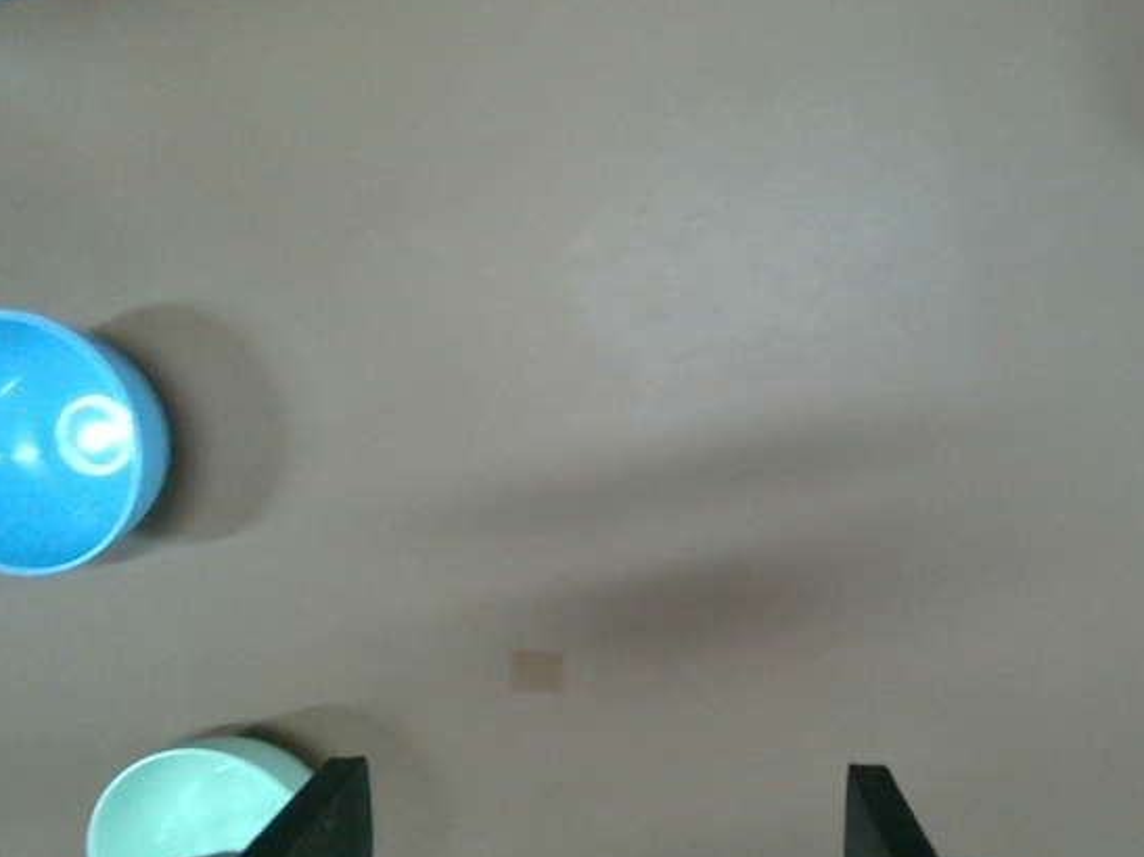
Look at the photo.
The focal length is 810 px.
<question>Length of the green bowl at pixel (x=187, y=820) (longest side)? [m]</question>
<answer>0.132 m</answer>
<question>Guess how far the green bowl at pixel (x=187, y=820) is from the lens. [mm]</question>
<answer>487 mm</answer>
